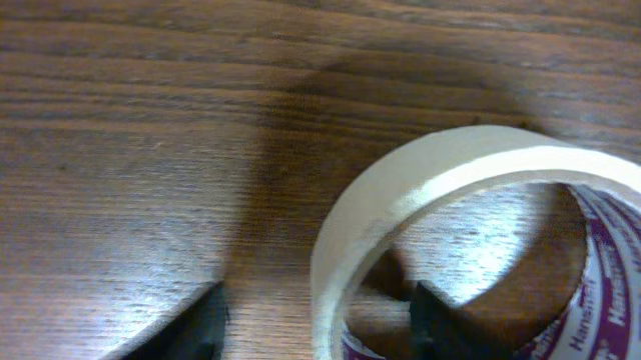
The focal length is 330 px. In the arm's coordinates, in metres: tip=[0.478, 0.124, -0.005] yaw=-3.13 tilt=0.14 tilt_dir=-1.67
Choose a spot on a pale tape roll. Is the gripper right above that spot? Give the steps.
Pale tape roll: pixel (464, 160)
Where the gripper would land: (318, 285)
Gap right in the image ~ 0.028 m
Gap up in the image ~ 0.047 m
Image right, in the arm's axes = (cos(yaw), sin(yaw)) = (cos(-3.13), sin(-3.13)) = (-1.000, -0.012)
Image up, in the arm's axes = (-sin(yaw), cos(yaw)) = (0.012, -1.000)
Move = gap right * image right + gap up * image up = 0.028 * (-1.000, -0.012) + 0.047 * (0.012, -1.000) = (-0.027, -0.047) m
New position = tip + move = (0.478, 0.124) + (-0.027, -0.047) = (0.451, 0.077) m
Length of the move = sqrt((-0.027)**2 + (-0.047)**2) = 0.054 m
Lined up (within 0.02 m)? 0.054 >= 0.02, so no
